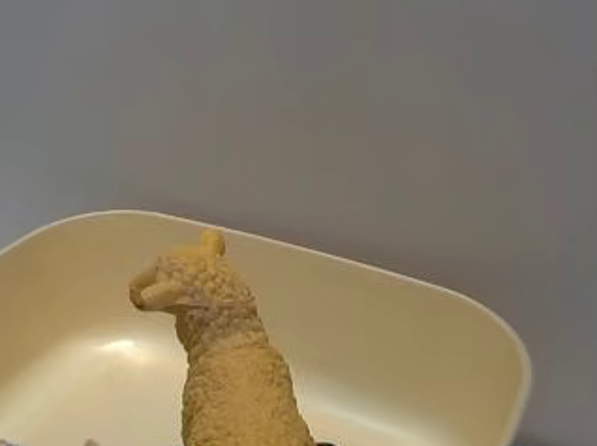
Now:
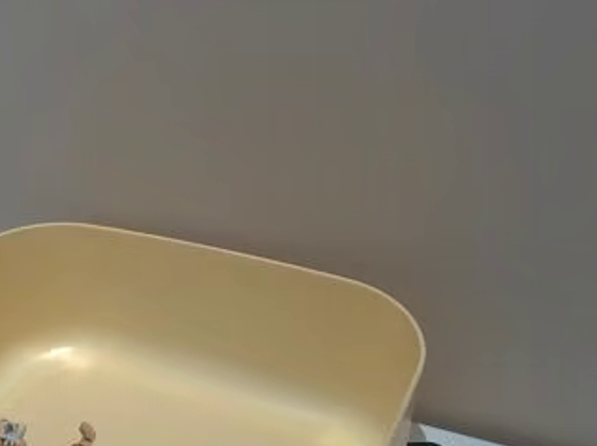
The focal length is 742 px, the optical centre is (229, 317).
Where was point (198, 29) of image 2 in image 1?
[299, 10]
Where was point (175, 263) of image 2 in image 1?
[250, 259]
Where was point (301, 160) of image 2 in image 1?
[399, 157]
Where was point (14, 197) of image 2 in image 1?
[79, 181]
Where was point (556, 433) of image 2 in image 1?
out of view
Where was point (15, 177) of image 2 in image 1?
[83, 160]
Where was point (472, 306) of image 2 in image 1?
[573, 324]
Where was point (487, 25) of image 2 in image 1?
out of view
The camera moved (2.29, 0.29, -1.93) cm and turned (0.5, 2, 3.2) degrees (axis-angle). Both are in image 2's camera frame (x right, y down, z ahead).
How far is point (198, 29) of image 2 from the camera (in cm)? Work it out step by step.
Same point in image 1: (299, 10)
Lens distortion: small
Corrected for the turn = (299, 10) rotated by (-0.5, -2, -3.2) degrees = (256, 16)
Shift in x = 256 - 198 = 58 px
Pixels from centre = 256 - 229 = 27 px
Depth = (focal length × move right - pixels from centre × move ahead) / shift = (742 × 2.29 - 27 × (-1.93)) / 58 = (1699.18 - (-52.11)) / 58 = 1751.29 / 58 = 30.2 cm
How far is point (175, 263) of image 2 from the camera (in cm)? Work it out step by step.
Same point in image 1: (250, 259)
Lens distortion: small
Corrected for the turn = (250, 259) rotated by (-0.5, -2, -3.2) degrees = (221, 265)
Shift in x = 221 - 175 = 46 px
Pixels from centre = 221 - 229 = -8 px
Depth = (focal length × move right - pixels from centre × move ahead) / shift = (742 × 2.29 - (-8) × (-1.93)) / 46 = (1699.18 - 15.44) / 46 = 1683.74 / 46 = 36.6 cm
